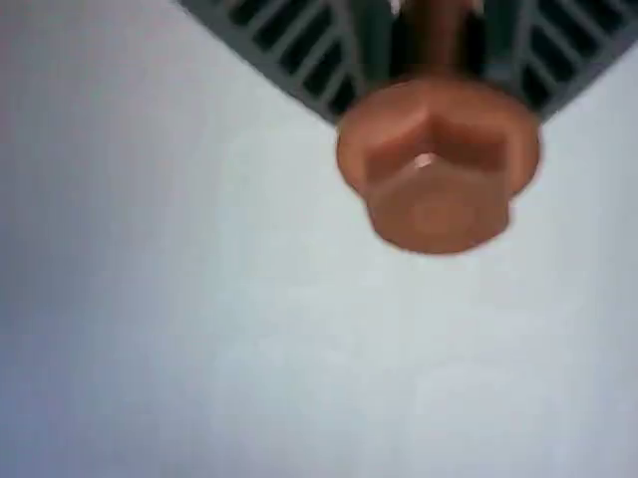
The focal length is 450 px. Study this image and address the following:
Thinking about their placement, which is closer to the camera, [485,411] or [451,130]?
[451,130]

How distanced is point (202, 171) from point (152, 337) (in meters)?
0.116

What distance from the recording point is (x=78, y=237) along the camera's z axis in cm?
30.3

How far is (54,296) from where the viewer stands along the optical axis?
300 mm

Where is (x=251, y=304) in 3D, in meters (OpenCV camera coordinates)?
(-0.038, 0.048, 0.306)

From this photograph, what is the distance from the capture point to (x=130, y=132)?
31.0cm

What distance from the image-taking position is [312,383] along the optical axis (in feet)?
0.996

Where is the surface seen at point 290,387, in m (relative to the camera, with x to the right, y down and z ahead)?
(-0.012, 0.103, 0.303)

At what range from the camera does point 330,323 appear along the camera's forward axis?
0.307 metres

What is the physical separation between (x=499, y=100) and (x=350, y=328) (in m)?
0.254

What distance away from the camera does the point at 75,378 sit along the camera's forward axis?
0.297m

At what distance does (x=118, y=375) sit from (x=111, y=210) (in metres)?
0.109

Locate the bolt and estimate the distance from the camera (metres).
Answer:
(439, 164), 0.065 metres

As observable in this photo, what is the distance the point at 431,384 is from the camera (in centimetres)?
30.7

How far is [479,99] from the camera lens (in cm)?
6.7

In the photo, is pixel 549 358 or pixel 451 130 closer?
pixel 451 130

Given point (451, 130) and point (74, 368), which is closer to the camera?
point (451, 130)

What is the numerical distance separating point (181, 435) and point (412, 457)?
0.152m
